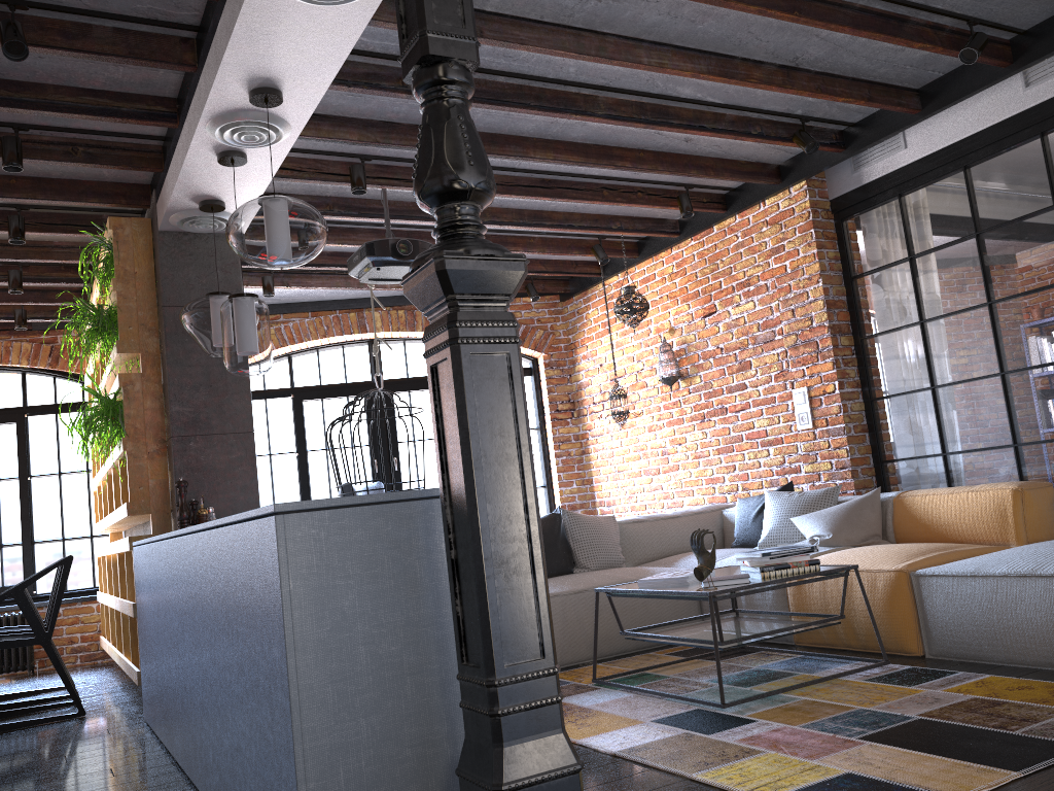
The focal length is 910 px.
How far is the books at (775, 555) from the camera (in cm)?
364.8
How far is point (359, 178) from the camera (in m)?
4.788
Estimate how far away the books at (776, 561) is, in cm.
366.6
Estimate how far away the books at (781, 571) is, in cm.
363.7
